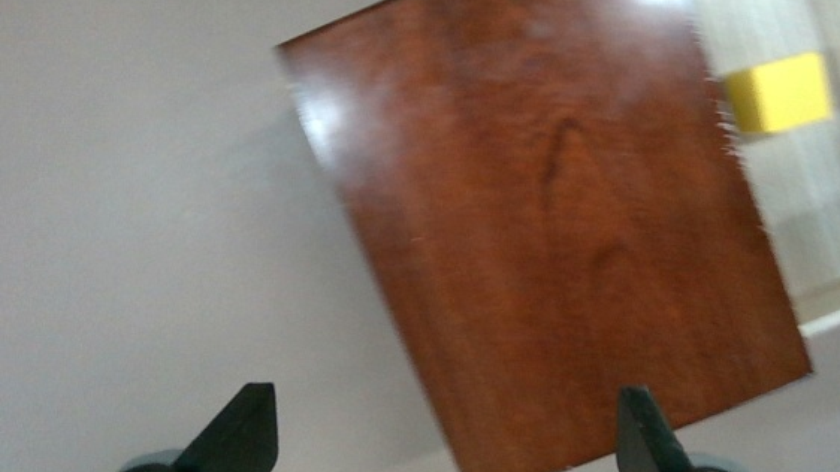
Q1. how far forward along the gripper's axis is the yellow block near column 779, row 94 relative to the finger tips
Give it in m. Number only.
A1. 0.277

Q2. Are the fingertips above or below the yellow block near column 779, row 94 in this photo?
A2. below

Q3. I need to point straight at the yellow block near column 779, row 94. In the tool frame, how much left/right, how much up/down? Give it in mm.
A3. right by 231, up by 115

